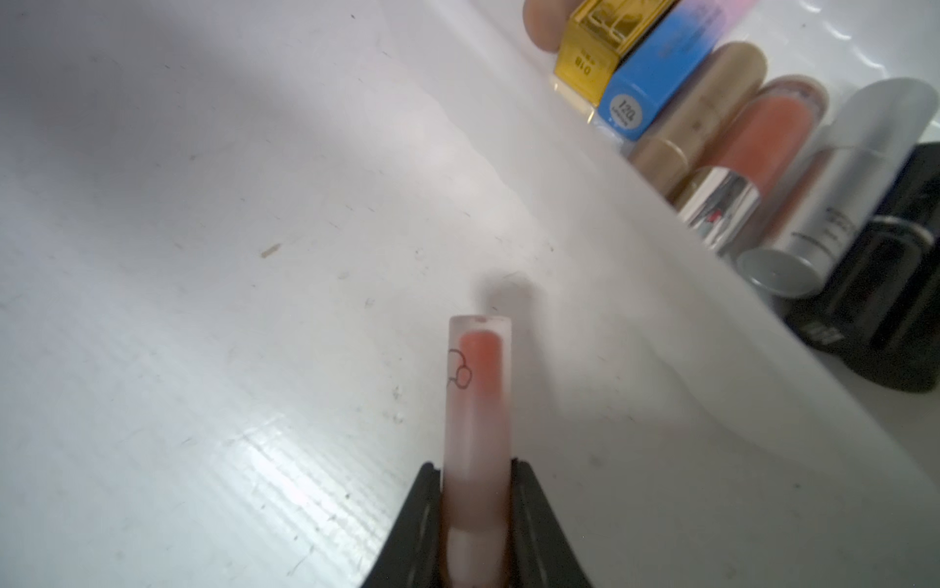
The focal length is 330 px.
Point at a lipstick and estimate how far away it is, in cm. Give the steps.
Pixel: (716, 201)
Edge pixels: (692, 228), (815, 81)
Span in the image = √((815 − 692)² + (228 − 81)²) = 192 px
Physical span ≈ 6.5 cm
Distance from the camera = focal length × physical span / span in the image = 330 × 6.5 / 192 = 11.2 cm
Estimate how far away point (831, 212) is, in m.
0.108
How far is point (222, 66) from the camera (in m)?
0.133
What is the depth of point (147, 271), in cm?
11.9
